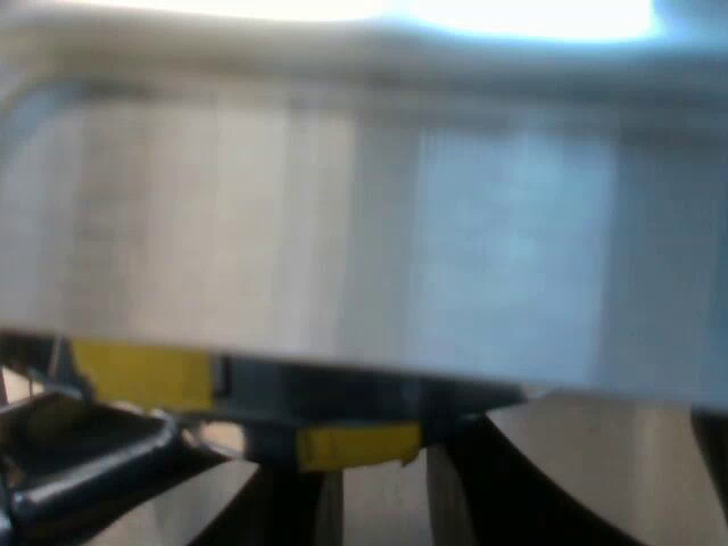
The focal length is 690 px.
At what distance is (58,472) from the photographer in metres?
0.183

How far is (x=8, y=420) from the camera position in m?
0.183

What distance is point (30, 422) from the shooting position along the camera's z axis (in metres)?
0.185

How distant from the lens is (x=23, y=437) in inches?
7.18
